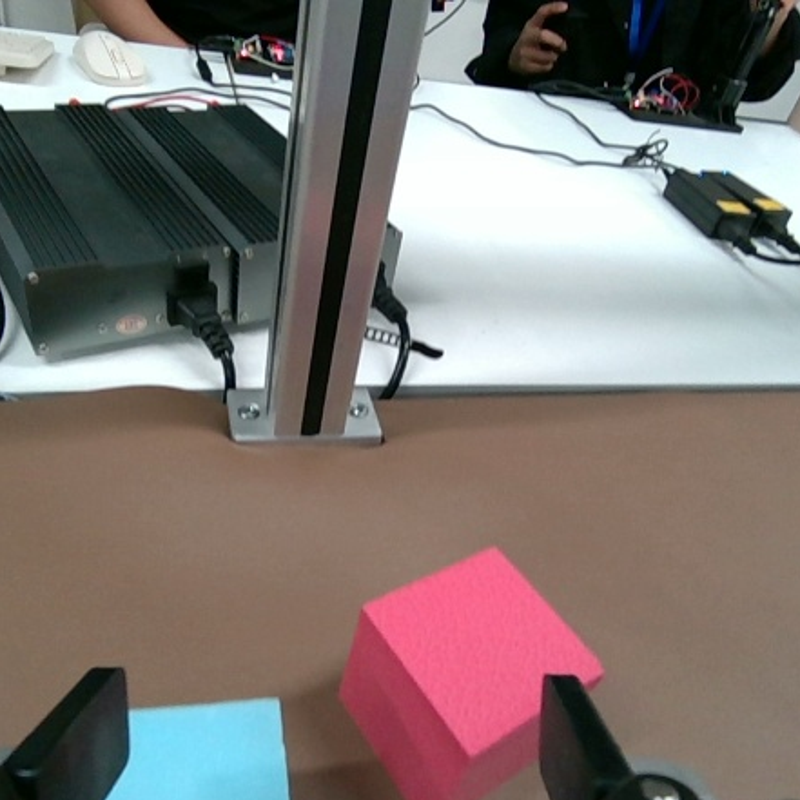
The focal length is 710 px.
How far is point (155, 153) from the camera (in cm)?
50.2
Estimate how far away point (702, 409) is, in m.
0.471
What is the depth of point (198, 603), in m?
0.293
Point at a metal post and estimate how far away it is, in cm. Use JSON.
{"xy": [360, 46], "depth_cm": 24.5}
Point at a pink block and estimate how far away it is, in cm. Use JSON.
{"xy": [452, 653], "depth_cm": 22.7}
